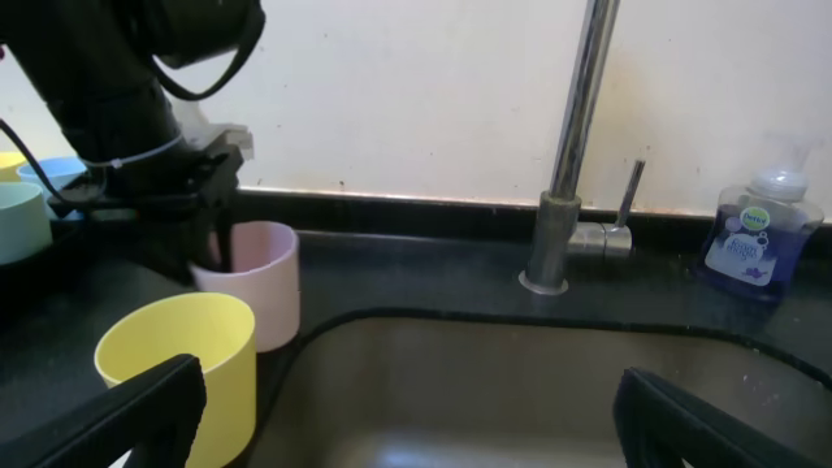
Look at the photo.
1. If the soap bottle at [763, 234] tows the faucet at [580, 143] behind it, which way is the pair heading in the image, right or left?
Right
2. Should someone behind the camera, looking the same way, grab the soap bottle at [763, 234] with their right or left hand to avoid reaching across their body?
Right
